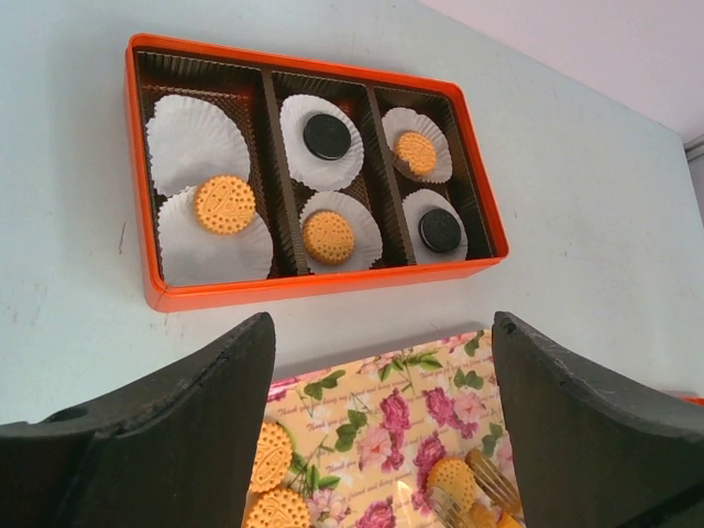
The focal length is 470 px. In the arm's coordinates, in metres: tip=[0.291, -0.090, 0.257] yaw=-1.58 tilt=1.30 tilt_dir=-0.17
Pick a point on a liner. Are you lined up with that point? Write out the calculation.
Liner: pixel (328, 200)
Going straight down, the gripper lands at: (222, 397)
Gap right in the picture ≈ 0.068 m
Gap up in the picture ≈ 0.175 m
Picture right, in the arm's axes = (cos(yaw), sin(yaw)) = (cos(-1.58), sin(-1.58)) = (-0.009, -1.000)
Picture up, in the arm's axes = (-sin(yaw), cos(yaw)) = (1.000, -0.009)
Move = gap right * picture right + gap up * picture up = 0.068 * (-0.009, -1.000) + 0.175 * (1.000, -0.009) = (0.174, -0.070) m
Goal = tip + move = (0.291, -0.090) + (0.174, -0.070) = (0.465, -0.160) m
Distance to move = sqrt(0.174^2 + (-0.070)^2) = 0.188 m
Lined up (within 0.02 m)? 0.188 >= 0.02, so no
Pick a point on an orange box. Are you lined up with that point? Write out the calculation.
Orange box: pixel (266, 76)
Going straight down, the gripper lands at: (222, 397)
Gap right in the picture ≈ -0.004 m
Gap up in the picture ≈ 0.261 m
Picture right, in the arm's axes = (cos(yaw), sin(yaw)) = (cos(-1.58), sin(-1.58)) = (-0.009, -1.000)
Picture up, in the arm's axes = (-sin(yaw), cos(yaw)) = (1.000, -0.009)
Move = gap right * picture right + gap up * picture up = -0.004 * (-0.009, -1.000) + 0.261 * (1.000, -0.009) = (0.261, 0.002) m
Goal = tip + move = (0.291, -0.090) + (0.261, 0.002) = (0.552, -0.088) m
Distance to move = sqrt(0.261^2 + 0.002^2) = 0.261 m
Lined up (within 0.02 m)? 0.261 >= 0.02, so no
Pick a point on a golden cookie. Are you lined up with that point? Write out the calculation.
Golden cookie: pixel (224, 198)
Going straight down, the gripper lands at: (222, 397)
Gap right in the picture ≈ -0.021 m
Gap up in the picture ≈ 0.149 m
Picture right, in the arm's axes = (cos(yaw), sin(yaw)) = (cos(-1.58), sin(-1.58)) = (-0.009, -1.000)
Picture up, in the arm's axes = (-sin(yaw), cos(yaw)) = (1.000, -0.009)
Move = gap right * picture right + gap up * picture up = -0.021 * (-0.009, -1.000) + 0.149 * (1.000, -0.009) = (0.149, 0.020) m
Goal = tip + move = (0.291, -0.090) + (0.149, 0.020) = (0.440, -0.070) m
Distance to move = sqrt(0.149^2 + 0.020^2) = 0.150 m
Lined up (within 0.02 m)? 0.150 >= 0.02, so no
